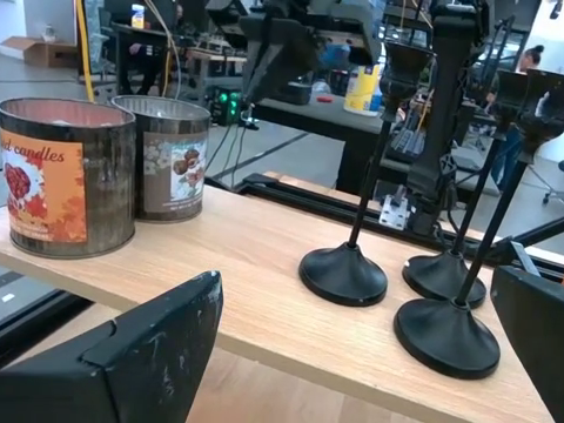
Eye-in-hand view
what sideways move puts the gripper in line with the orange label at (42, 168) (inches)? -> 6.7 left
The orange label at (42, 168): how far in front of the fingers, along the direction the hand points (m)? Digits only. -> 0.116
